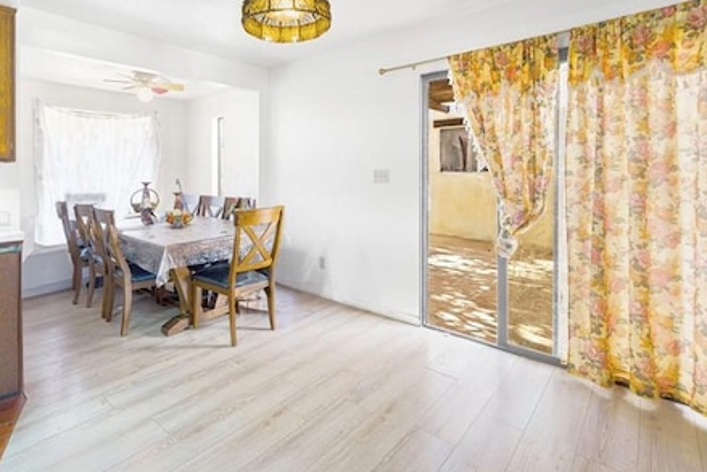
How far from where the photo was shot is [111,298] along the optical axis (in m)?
3.18

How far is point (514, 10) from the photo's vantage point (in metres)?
2.60

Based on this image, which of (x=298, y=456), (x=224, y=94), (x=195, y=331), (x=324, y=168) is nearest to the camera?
(x=298, y=456)

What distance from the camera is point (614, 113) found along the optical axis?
2.29 metres

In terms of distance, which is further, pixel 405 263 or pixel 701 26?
pixel 405 263

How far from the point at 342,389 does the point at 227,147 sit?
3.87 metres

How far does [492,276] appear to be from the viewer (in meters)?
4.51

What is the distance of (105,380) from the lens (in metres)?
2.33

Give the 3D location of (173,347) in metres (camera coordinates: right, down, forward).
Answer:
(-1.32, 0.78, 2.78)

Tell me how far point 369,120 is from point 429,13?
980 millimetres

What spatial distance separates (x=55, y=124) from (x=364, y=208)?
3.58 m

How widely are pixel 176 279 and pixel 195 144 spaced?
10.1 ft

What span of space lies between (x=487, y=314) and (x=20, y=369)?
10.8ft

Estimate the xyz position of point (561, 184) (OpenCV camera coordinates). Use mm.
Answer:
(1325, -358, 2608)

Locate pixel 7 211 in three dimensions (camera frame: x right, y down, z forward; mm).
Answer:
(-2126, -155, 2184)

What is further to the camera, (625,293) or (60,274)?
(60,274)

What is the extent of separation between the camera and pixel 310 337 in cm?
307

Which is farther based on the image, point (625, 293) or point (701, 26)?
point (625, 293)

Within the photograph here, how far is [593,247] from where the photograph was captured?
7.99 ft

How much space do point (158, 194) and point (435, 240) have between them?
3.96 meters

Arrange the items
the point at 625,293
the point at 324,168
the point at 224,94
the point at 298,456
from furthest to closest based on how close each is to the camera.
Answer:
the point at 224,94, the point at 324,168, the point at 625,293, the point at 298,456

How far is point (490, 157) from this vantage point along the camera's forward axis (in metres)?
2.75

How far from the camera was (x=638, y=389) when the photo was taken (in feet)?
7.95
